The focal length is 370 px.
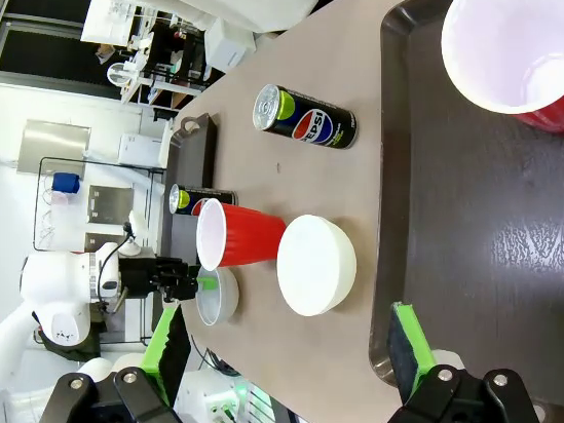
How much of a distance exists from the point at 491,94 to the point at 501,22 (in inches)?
2.17

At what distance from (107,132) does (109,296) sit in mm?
4538

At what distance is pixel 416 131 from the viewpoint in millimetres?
347

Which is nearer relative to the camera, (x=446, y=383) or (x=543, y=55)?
(x=446, y=383)

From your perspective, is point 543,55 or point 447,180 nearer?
point 543,55

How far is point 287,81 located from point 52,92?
4.876 metres

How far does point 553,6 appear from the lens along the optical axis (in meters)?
0.161

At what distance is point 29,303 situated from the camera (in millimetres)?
523

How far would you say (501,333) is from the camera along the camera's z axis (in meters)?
0.255

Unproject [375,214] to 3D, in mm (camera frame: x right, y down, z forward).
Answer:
(100, 3, 392)

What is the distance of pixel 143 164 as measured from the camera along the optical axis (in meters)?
4.584

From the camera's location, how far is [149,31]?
2897mm

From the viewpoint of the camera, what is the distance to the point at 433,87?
1.086 feet

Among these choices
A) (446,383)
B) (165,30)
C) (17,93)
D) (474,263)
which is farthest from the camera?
(17,93)

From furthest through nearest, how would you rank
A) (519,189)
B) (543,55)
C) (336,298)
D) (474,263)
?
(336,298) → (474,263) → (519,189) → (543,55)

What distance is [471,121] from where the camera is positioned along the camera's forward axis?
0.294 m

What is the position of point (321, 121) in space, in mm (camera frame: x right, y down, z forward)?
(42, -96, 390)

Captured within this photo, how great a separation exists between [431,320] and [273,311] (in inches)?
10.95

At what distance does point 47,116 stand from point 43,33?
1219 mm

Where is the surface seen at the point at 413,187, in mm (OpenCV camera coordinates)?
(128, -23, 349)

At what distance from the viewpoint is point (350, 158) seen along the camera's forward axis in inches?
16.94

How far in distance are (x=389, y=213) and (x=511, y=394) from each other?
0.918 feet

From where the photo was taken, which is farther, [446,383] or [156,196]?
[156,196]
